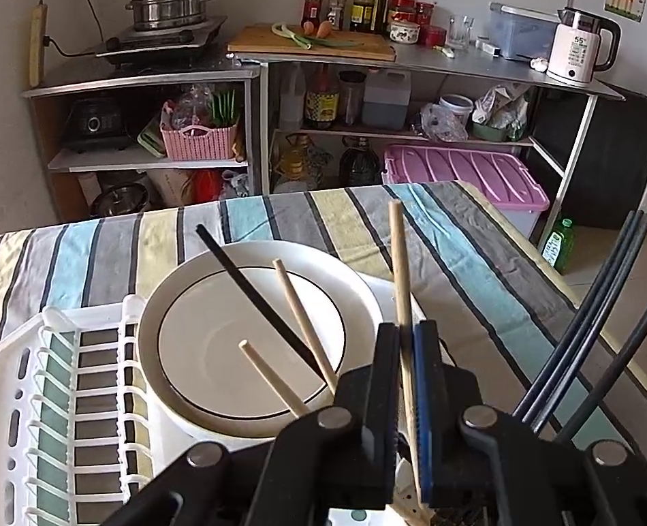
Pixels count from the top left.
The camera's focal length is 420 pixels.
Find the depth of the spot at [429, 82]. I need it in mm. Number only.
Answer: 1420
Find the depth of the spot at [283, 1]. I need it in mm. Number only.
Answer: 1231
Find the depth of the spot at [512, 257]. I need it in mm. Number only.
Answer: 424
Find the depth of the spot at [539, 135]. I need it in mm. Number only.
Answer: 1415
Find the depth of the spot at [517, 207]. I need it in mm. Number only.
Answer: 1212
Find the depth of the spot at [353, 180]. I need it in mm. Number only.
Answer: 1544
